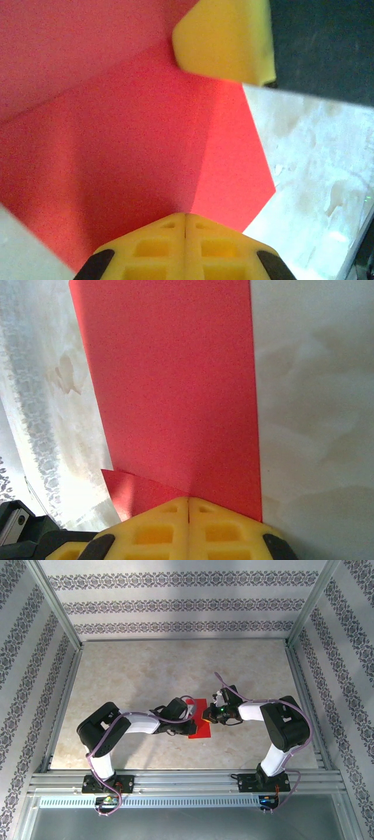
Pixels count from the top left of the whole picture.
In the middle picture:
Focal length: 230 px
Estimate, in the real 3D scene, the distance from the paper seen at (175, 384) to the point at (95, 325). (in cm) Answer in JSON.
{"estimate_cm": 6.0}

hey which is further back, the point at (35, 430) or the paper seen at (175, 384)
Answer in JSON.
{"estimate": "point at (35, 430)"}

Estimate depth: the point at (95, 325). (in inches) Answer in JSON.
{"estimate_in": 4.4}

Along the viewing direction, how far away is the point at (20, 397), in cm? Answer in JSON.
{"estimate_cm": 33.2}

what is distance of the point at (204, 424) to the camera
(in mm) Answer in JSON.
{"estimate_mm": 76}

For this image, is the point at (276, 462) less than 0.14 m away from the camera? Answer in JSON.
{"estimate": true}

